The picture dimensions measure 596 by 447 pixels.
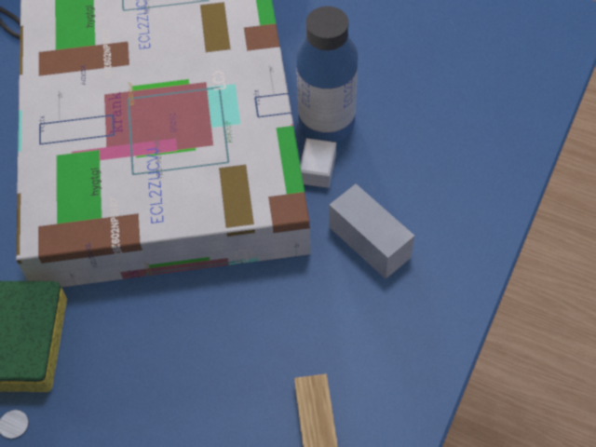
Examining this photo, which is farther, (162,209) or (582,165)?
(582,165)

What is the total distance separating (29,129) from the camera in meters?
0.709

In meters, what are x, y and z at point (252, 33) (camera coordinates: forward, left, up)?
(0.753, 0.036, 0.150)

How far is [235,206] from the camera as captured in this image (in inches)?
26.36

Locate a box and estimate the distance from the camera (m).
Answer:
[154,140], 0.701 m

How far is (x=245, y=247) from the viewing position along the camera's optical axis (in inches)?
26.77

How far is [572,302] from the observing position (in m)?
1.424

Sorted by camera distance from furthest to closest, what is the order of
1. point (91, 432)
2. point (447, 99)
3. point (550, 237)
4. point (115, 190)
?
point (550, 237)
point (447, 99)
point (115, 190)
point (91, 432)

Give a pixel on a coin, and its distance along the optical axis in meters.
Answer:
(14,424), 0.638 meters

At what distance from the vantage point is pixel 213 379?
0.653 meters

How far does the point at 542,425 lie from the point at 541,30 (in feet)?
2.277

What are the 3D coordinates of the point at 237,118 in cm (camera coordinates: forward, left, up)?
(71.0, 4.5, 7.8)

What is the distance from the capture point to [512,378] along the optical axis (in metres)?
1.364

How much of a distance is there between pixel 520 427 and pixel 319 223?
0.733m

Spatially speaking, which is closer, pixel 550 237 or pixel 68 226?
pixel 68 226

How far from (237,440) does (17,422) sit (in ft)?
0.485

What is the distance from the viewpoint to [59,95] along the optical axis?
28.55 inches

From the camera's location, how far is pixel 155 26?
0.759 meters

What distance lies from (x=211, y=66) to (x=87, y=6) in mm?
123
